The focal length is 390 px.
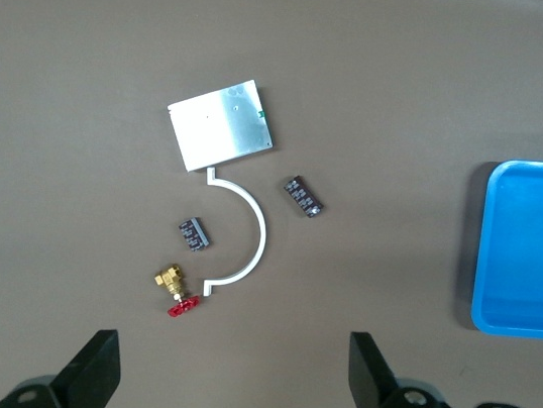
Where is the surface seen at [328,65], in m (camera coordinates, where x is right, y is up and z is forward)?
(0.085, 0.207, 0.587)

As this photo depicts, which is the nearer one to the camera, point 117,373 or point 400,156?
point 117,373

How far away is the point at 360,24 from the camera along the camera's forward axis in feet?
1.906

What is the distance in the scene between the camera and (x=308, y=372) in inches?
24.98

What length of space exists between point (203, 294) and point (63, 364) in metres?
0.267

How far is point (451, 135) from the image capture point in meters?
0.597

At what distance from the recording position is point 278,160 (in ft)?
1.971

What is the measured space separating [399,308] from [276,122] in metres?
0.350

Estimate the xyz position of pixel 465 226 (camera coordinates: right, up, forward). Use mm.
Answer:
(300, -35, 611)

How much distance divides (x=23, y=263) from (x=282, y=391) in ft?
1.540

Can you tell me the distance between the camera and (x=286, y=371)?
2.081 feet

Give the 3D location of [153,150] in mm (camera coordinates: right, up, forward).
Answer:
(-182, 82, 598)

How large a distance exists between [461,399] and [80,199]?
0.692m

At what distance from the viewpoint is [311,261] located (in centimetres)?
61.6

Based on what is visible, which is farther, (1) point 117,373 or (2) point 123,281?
(2) point 123,281

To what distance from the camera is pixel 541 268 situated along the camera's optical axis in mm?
615

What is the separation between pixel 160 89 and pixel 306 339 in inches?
17.87

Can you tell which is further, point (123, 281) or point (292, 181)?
point (123, 281)

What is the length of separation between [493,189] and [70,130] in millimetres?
640

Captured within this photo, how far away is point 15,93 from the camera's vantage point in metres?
0.589

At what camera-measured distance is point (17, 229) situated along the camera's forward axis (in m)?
0.610
